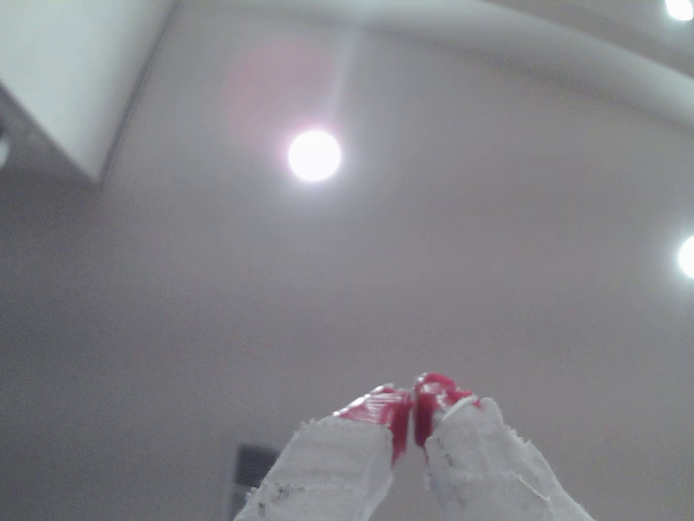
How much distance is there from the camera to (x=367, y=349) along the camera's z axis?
3.802 ft

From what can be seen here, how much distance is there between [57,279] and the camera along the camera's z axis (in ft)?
3.812

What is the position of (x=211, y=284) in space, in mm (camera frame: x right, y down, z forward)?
(-272, 47, 1175)

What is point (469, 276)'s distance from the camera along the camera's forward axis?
119.9 cm

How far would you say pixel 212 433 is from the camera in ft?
3.643

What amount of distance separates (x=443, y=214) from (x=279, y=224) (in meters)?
0.338

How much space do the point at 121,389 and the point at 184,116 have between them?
60.8cm

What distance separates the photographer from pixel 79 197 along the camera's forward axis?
3.939 ft

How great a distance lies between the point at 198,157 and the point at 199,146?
0.080 feet

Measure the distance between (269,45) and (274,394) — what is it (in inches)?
30.69

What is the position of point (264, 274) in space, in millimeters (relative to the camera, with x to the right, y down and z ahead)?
(-165, 28, 1184)

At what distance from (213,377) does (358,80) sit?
0.714 meters

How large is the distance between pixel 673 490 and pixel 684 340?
0.365 meters

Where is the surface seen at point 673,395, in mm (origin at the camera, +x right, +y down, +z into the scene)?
(756, 312, 1158)

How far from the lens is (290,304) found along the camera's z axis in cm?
117.3

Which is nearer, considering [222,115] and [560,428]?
[560,428]

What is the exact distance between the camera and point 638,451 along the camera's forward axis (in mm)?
1126

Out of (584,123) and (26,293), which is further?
(584,123)

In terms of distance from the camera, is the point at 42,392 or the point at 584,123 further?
the point at 584,123

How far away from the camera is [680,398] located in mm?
1158

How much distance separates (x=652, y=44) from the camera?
1.235m
